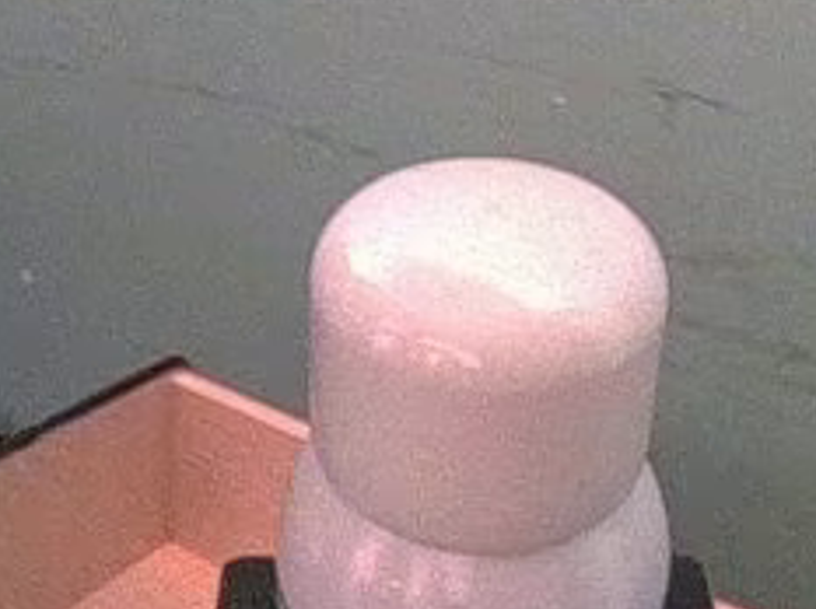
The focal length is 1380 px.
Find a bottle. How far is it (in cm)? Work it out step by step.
Position in the image: (471, 565)
Edge pixels: (285, 535), (667, 535)
Size in the image = 667 − 285 = 382 px
Physical size ≈ 3.8 cm
Depth = focal length × physical size ÷ size in the image = 1380 × 3.8 ÷ 382 = 13.7 cm
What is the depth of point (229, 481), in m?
0.371
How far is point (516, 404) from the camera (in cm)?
11.8
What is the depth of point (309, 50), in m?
0.430
